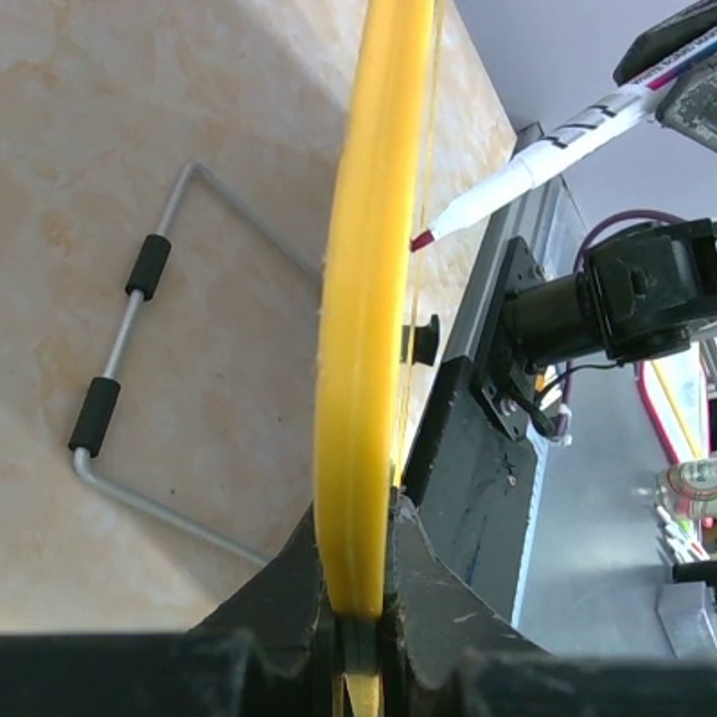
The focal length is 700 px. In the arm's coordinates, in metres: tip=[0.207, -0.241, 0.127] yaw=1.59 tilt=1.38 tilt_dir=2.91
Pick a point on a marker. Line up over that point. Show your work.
Marker: pixel (631, 103)
Spot straight below the gripper: (65, 574)
Gap right in the image ≈ 0.034 m
Gap up in the image ≈ 0.103 m
Image right, in the arm's axes = (cos(yaw), sin(yaw)) = (cos(1.59), sin(1.59)) = (-0.019, 1.000)
Image up, in the arm's axes = (-sin(yaw), cos(yaw)) = (-1.000, -0.019)
Move = gap right × image right + gap up × image up = 0.034 × (-0.019, 1.000) + 0.103 × (-1.000, -0.019) = (-0.104, 0.032) m
Target = tip + move = (0.207, -0.241) + (-0.104, 0.032) = (0.103, -0.209) m
Distance to move = √((-0.104)² + 0.032²) = 0.109 m
Lined up to begin with (within 0.02 m)? 0.109 ≥ 0.02, so no
